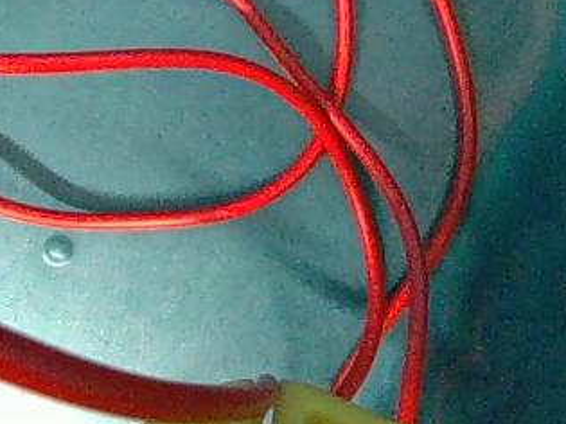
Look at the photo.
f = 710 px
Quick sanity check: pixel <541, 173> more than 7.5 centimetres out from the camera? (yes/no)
yes

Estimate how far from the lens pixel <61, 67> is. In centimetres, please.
It's roughly 12.5 centimetres from the lens.

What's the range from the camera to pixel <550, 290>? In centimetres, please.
I'd estimate 11.4 centimetres.

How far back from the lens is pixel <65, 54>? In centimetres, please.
Close to 12.5 centimetres.

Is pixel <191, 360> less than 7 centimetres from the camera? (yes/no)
no

